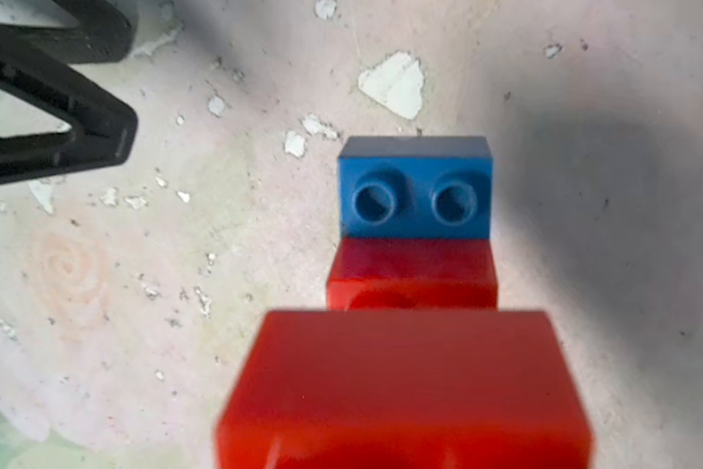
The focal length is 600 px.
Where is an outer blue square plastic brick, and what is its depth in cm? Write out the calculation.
Position in the image: (413, 182)
Opposite edges: (339, 187), (490, 187)
Size in the image = 490 - 339 = 151 px
Real size: about 2.5 cm
Depth = focal length * real size / size in the image = 600 * 2.5 / 151 = 9.9 cm
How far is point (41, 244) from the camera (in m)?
0.228
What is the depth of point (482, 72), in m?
0.177
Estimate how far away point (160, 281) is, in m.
0.214
